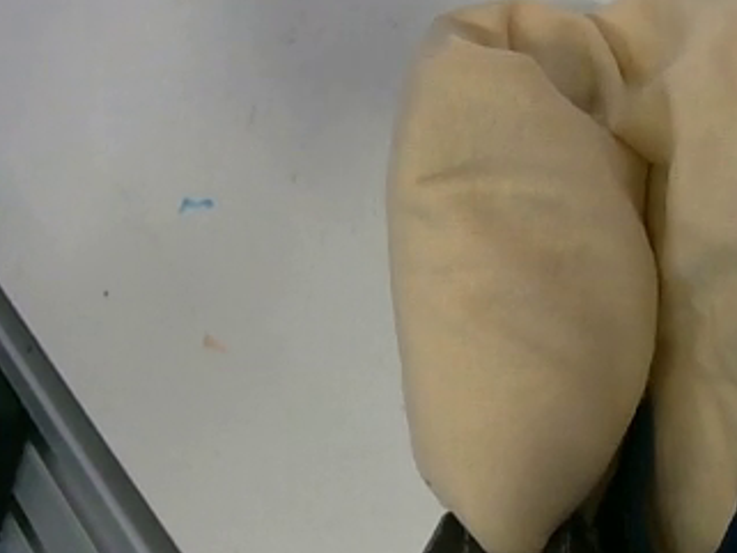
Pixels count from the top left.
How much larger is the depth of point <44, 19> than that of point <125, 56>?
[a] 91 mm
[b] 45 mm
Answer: [b] 45 mm
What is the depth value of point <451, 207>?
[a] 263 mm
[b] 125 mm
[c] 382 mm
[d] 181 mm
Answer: [b] 125 mm
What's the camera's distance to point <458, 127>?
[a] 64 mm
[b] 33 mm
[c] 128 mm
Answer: [c] 128 mm
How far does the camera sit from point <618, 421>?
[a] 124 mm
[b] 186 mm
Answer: [a] 124 mm
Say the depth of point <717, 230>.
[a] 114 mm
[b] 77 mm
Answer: [a] 114 mm
